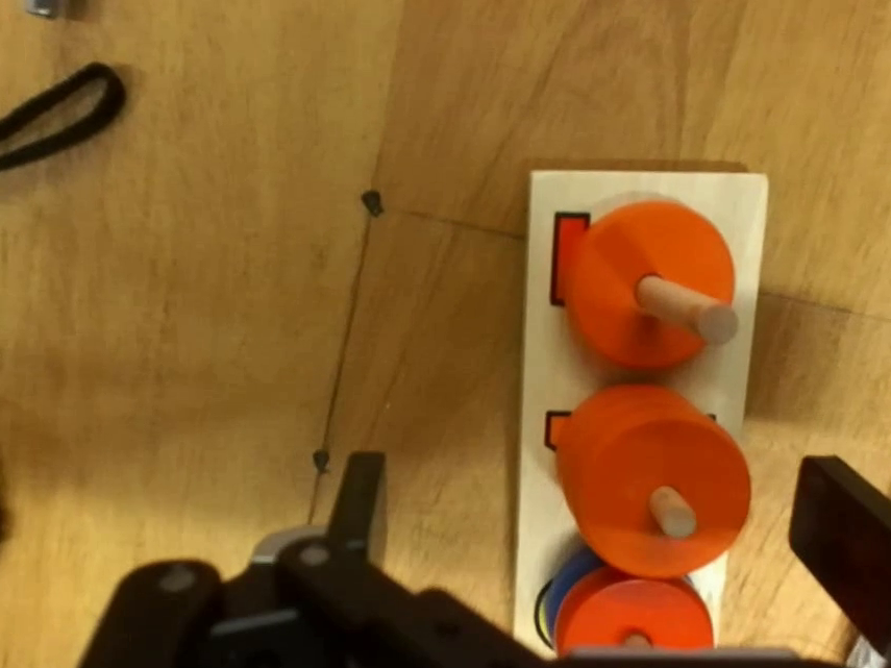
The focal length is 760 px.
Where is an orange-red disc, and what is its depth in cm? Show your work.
Position in the image: (628, 608)
Opposite edges: (560, 616), (708, 610)
Apparent size = sqrt((708 - 560)**2 + (616 - 610)**2) = 148 px
Real size ~ 3.4 cm
Depth = focal length * real size / apparent size = 760 * 3.4 / 148 = 17.5 cm
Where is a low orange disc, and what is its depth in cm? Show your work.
Position in the image: (651, 241)
Opposite edges: (603, 355), (693, 211)
Apparent size = sqrt((693 - 603)**2 + (355 - 211)**2) = 170 px
Real size ~ 3.7 cm
Depth = focal length * real size / apparent size = 760 * 3.7 / 170 = 16.5 cm
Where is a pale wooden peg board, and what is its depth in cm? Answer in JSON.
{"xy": [725, 196], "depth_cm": 17.6}
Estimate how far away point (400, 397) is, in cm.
19.6
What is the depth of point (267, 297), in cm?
19.1
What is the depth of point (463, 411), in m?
0.197
